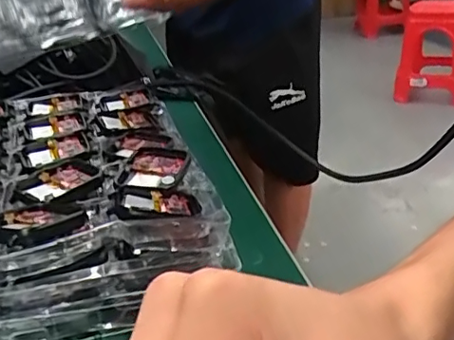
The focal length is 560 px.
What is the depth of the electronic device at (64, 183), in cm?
32.2
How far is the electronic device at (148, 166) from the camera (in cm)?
33.9
